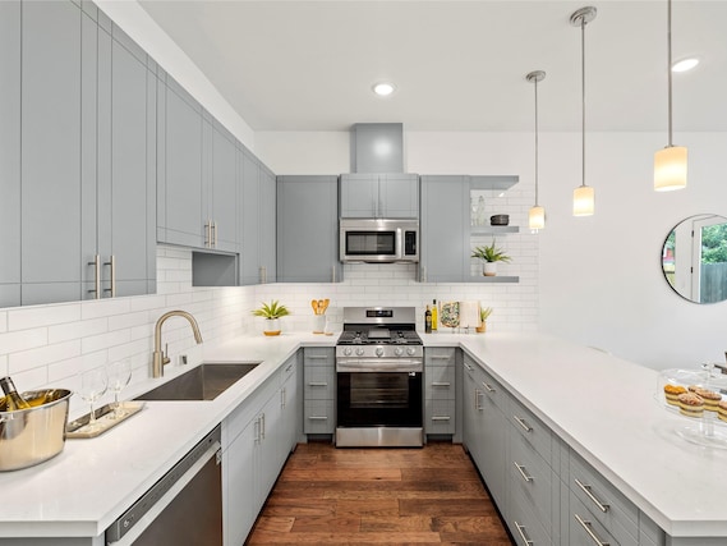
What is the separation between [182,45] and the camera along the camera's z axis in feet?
7.56

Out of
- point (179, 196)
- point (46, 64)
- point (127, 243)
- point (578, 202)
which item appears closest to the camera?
point (46, 64)

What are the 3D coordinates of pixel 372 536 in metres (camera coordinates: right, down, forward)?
(0.06, 1.49, 2.09)

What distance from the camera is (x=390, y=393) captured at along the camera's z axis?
310 cm

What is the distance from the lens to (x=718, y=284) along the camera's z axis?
3.48m

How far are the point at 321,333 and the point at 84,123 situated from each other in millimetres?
2613

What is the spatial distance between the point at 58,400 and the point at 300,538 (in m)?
1.56

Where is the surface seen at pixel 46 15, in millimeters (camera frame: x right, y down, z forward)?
(-910, -740, 1107)

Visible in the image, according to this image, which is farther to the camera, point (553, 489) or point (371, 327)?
point (371, 327)

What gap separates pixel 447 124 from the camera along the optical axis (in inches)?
136

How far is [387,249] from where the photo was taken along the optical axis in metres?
3.38

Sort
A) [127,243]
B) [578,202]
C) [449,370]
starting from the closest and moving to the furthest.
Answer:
[127,243] < [578,202] < [449,370]

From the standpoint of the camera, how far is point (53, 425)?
1.16 meters

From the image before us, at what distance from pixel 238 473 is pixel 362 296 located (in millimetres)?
2100

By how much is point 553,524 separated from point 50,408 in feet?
6.05

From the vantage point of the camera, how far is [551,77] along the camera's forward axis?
2562 millimetres

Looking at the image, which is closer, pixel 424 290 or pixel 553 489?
pixel 553 489

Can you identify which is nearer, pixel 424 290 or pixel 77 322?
pixel 77 322

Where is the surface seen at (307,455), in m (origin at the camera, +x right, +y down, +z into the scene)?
(-0.45, 1.48, 3.02)

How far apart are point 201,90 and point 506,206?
9.26 feet

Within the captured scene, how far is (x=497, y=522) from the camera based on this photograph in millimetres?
2175

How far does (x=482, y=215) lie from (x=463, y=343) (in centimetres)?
132

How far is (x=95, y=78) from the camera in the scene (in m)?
1.30
